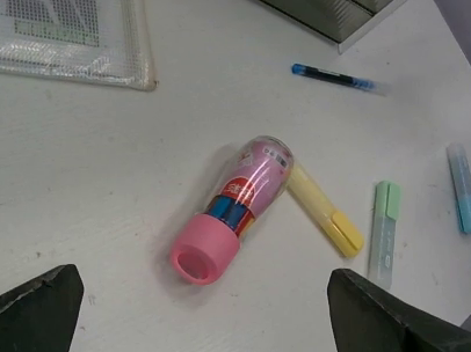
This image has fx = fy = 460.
- If a visual-servo error is the pink cap located at 205,246's pixel position minus the yellow highlighter located at 345,234's, does the x part of that error point left or right?
= left
- Cutting away the image from the top down, is the pink cap located at 205,246 gone before the green highlighter located at 385,192?
= no
- Suppose a detector swapped the horizontal pixel positions of the pink cap located at 205,246 and the yellow highlighter located at 345,234, with x growing rightward. Would the x-value it gives the yellow highlighter located at 345,234 be too small or too large?
= too small
- Sorting the pink cap located at 205,246 and the green highlighter located at 385,192 by pixel row counted from the top, largest first, which ends up first in the list: the pink cap located at 205,246 or the green highlighter located at 385,192?
= the pink cap
